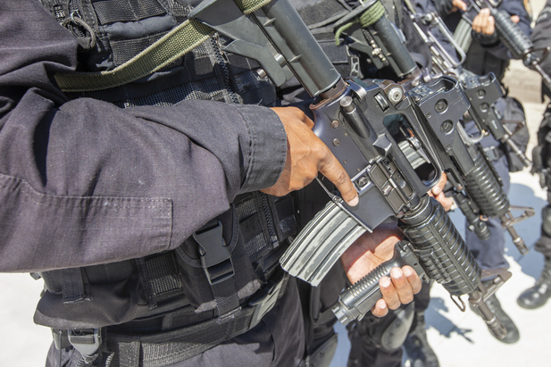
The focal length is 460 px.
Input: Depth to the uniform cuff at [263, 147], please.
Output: Approximately 59.4 centimeters.
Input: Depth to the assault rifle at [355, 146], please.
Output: Approximately 76.5 centimeters.
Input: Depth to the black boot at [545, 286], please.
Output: Approximately 179.2 centimeters.
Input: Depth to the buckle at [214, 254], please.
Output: Approximately 63.7 centimeters.
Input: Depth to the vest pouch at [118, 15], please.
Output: Approximately 59.1 centimeters.
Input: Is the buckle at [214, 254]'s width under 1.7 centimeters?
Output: No
